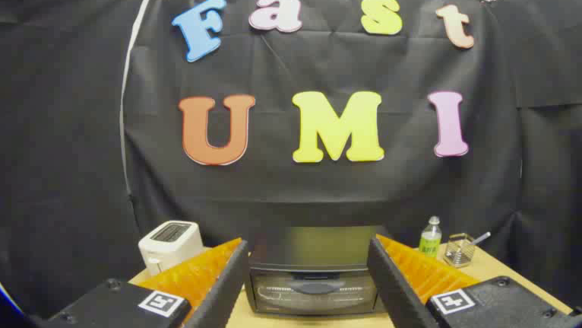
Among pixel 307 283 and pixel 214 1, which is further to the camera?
pixel 214 1

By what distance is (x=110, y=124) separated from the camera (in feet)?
2.578

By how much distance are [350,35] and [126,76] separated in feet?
3.316

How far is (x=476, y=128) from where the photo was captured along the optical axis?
0.823 metres

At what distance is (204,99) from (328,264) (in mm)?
817

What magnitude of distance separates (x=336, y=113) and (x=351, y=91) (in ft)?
0.400

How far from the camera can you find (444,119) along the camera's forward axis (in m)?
0.833

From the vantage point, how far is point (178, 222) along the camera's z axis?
69.5 centimetres

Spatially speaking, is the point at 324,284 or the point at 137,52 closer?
the point at 324,284

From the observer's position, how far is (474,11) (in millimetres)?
772

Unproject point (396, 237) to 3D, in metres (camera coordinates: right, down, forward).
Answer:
(0.414, 0.343, 0.870)

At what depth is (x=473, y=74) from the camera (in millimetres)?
800

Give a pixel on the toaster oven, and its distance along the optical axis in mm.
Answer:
(314, 272), 412 mm

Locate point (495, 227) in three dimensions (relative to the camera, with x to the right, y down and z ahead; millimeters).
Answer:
(949, 375, 812)

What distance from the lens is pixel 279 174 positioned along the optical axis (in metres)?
0.909

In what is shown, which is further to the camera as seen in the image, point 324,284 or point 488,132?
point 488,132

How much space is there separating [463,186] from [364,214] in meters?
0.455

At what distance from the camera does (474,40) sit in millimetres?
795
